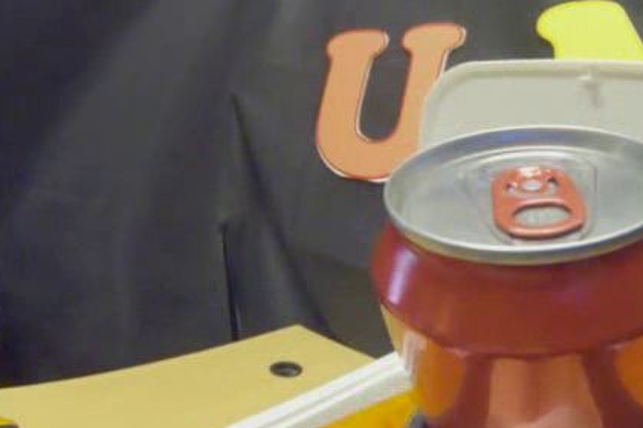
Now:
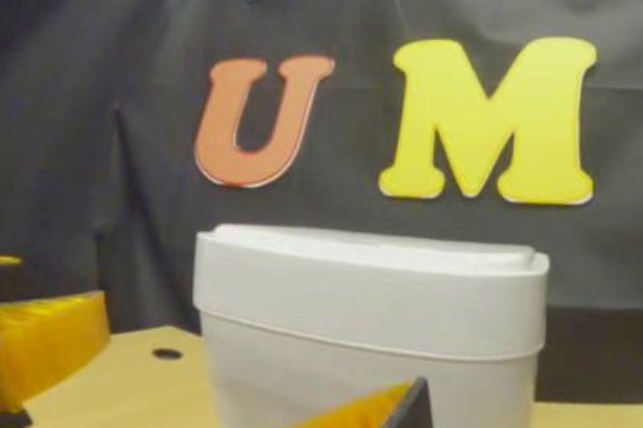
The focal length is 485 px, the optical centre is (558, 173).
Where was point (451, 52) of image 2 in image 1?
[610, 16]
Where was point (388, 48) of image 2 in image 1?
[530, 12]
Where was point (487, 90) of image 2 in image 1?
out of view
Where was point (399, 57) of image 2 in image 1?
[544, 23]
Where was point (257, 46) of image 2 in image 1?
[376, 15]
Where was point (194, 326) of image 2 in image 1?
[322, 327]
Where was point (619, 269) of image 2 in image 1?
out of view
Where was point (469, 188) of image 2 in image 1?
hidden
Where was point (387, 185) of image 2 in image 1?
hidden
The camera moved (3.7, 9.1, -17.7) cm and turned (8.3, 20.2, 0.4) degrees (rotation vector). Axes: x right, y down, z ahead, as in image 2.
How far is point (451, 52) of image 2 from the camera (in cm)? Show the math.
Match in image 1: (610, 16)
Lens distortion: too large to triangulate
Depth by eye ≈ 80.1 cm
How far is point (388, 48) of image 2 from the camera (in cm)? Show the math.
Match in image 1: (530, 12)
Lens distortion: too large to triangulate
Depth by eye ≈ 81.4 cm
